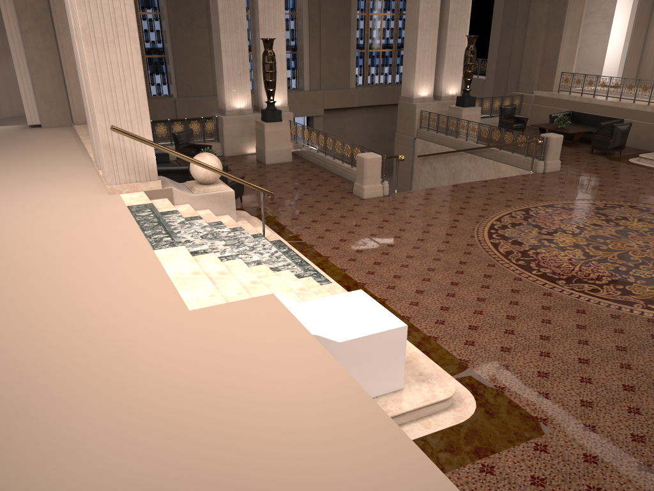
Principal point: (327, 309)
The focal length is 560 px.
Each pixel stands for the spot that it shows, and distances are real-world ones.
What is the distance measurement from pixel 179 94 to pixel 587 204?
589 inches

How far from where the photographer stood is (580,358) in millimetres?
5918

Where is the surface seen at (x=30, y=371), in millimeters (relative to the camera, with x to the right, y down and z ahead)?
(-2087, 429, 3959)

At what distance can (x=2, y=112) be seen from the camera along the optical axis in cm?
1857

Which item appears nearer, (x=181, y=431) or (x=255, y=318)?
(x=181, y=431)

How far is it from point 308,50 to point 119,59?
52.1 ft

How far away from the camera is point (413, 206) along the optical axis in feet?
35.3

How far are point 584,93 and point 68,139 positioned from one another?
14592 mm

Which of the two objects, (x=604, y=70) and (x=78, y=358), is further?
(x=604, y=70)

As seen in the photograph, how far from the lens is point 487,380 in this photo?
219 inches

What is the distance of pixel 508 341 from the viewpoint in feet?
20.4

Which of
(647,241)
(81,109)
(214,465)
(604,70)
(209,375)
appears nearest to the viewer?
(214,465)

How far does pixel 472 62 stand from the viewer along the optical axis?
1553cm

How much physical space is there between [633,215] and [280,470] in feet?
31.7

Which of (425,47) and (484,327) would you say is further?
(425,47)

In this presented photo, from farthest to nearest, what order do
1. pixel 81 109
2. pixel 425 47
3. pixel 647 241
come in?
1. pixel 425 47
2. pixel 81 109
3. pixel 647 241

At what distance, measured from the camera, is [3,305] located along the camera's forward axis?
4.87 metres

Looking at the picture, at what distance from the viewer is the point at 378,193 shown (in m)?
11.3

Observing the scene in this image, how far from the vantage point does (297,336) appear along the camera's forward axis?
14.4 ft

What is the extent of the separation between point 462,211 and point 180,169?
17.8 ft

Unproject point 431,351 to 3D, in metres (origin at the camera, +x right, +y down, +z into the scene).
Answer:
(1.12, 0.44, 6.04)

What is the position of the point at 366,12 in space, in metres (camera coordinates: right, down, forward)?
(1.60, -11.92, 22.56)

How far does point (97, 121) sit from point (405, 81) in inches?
463
